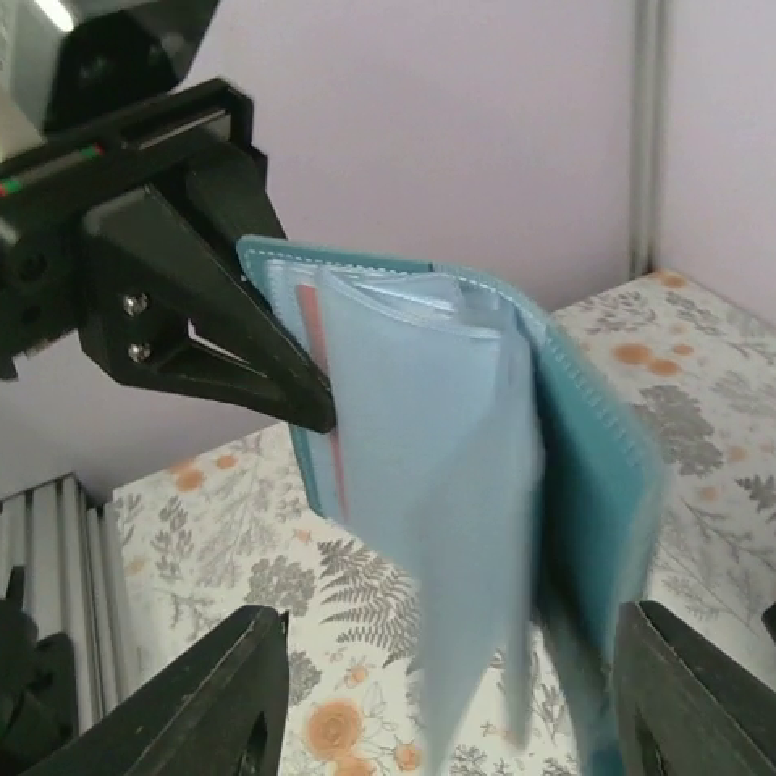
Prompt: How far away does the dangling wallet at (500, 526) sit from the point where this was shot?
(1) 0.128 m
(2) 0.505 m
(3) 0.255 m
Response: 1

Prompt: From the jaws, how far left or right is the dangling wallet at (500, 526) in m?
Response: Right: 0.007 m

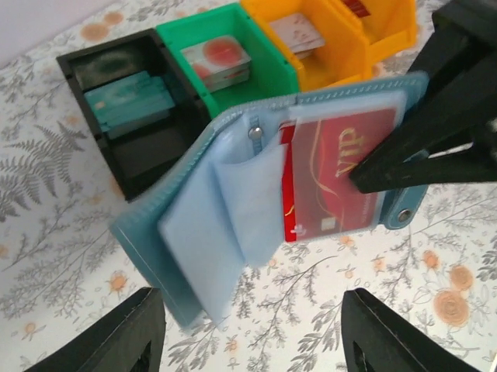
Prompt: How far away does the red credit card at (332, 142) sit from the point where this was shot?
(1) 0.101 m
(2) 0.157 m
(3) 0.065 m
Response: 2

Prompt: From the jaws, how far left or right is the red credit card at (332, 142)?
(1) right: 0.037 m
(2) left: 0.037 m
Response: 1

